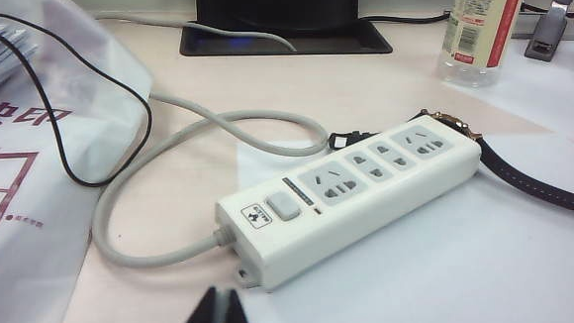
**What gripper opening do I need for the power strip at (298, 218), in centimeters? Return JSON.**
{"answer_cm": 5.9}

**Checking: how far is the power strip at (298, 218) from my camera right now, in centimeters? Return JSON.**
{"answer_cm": 26.6}

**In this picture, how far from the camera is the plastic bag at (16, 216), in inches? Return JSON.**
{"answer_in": 10.5}

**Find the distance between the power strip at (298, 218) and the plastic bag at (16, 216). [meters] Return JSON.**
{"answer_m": 0.167}

